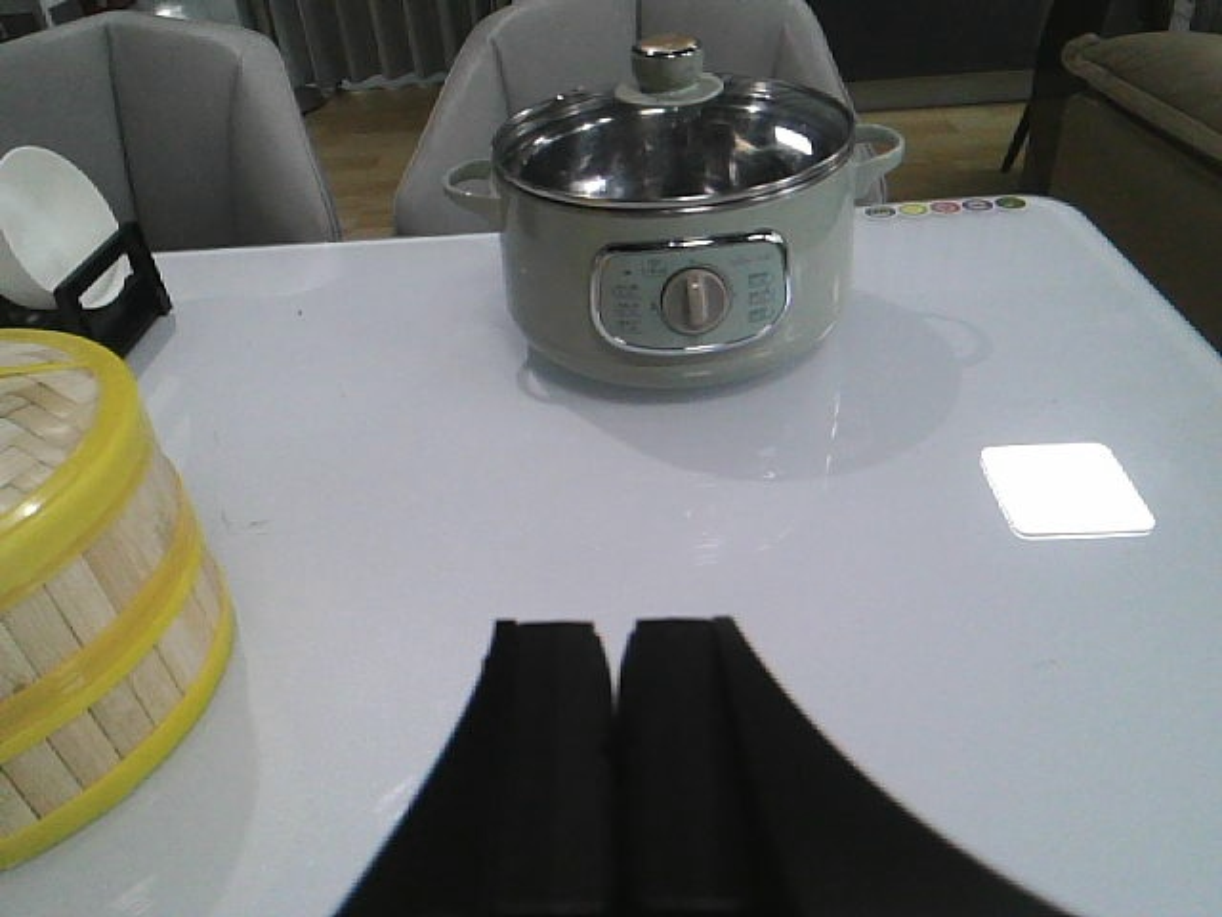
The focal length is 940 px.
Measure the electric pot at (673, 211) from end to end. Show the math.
Actual size ~ 25.1 cm
Edge pixels: (493, 145), (845, 294)
Size in pixels = sqrt((845 - 493)**2 + (294 - 145)**2) = 382 px
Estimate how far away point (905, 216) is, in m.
0.82
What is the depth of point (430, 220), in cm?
91.0
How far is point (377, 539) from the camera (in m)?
0.53
